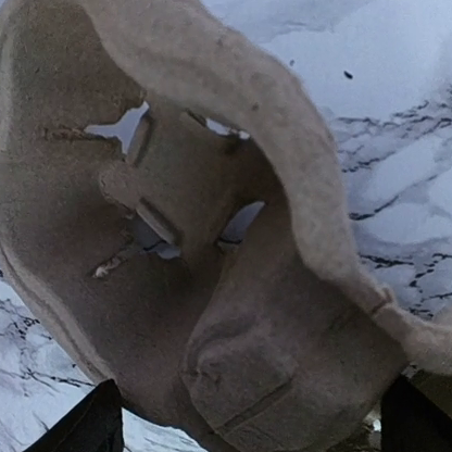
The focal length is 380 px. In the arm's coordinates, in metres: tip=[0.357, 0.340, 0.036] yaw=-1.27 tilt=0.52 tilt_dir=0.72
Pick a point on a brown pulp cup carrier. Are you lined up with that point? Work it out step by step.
Brown pulp cup carrier: at (261, 347)
Where the gripper would land: (252, 403)
Gap right in the picture: about 0.006 m
Gap up in the picture: about 0.023 m
Picture right, in the arm's axes = (cos(yaw), sin(yaw)) = (cos(-1.27), sin(-1.27)) = (0.296, -0.955)
Picture up, in the arm's axes = (-sin(yaw), cos(yaw)) = (0.955, 0.296)
Move = gap right * picture right + gap up * picture up = 0.006 * (0.296, -0.955) + 0.023 * (0.955, 0.296) = (0.024, 0.001) m
Target = tip + move = (0.357, 0.340) + (0.024, 0.001) = (0.381, 0.341) m
Length of the move = sqrt(0.024^2 + 0.001^2) = 0.024 m
Lined up (within 0.02 m)? 0.024 >= 0.02, so no
